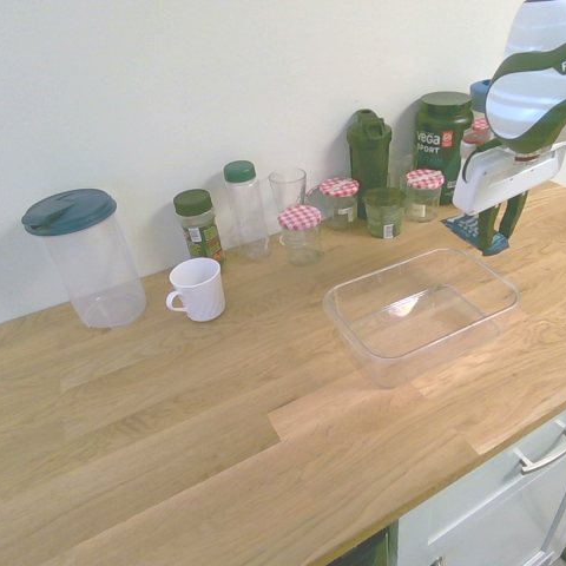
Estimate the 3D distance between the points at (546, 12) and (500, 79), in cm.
11.4
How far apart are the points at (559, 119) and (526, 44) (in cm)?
15.1
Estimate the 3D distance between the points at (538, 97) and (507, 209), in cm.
29.9
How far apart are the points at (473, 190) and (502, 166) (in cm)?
5.2
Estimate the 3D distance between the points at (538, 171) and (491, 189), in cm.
10.0
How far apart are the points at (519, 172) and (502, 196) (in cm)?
3.8
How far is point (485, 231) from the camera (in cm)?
72.1
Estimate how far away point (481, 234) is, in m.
0.732
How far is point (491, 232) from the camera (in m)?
0.712
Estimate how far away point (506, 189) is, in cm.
65.8
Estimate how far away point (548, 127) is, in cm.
45.6
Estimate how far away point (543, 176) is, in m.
0.694
